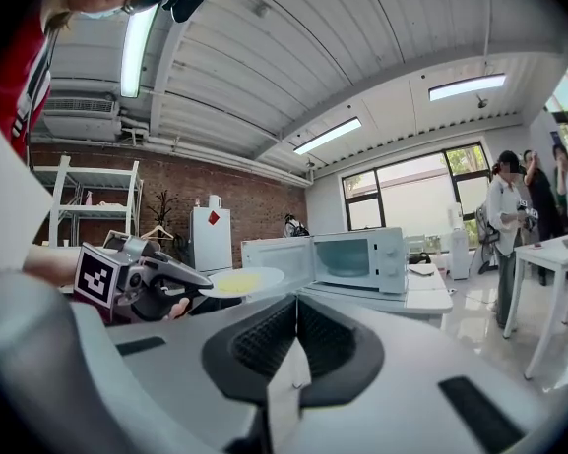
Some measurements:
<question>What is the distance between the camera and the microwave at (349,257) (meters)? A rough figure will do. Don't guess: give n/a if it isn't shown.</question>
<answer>About 0.7 m.</answer>
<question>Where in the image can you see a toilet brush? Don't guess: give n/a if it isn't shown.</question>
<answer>n/a</answer>
